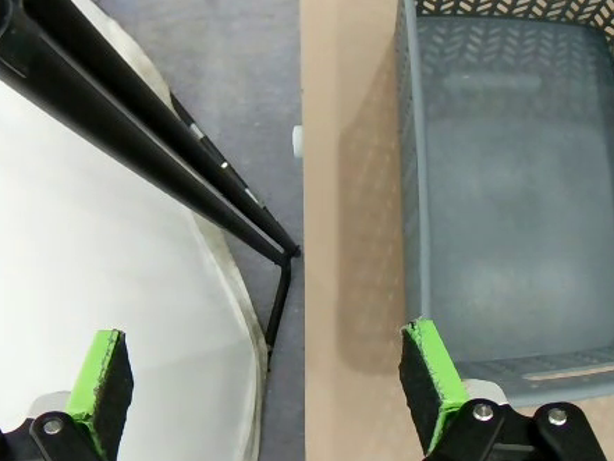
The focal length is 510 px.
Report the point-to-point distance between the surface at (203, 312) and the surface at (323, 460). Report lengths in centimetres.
62.0 cm
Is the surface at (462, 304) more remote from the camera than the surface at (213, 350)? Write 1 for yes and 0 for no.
0
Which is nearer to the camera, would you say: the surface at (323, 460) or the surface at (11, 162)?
the surface at (323, 460)
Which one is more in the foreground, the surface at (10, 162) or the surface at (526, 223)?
the surface at (526, 223)
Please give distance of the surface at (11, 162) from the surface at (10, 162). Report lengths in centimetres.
0.4 cm
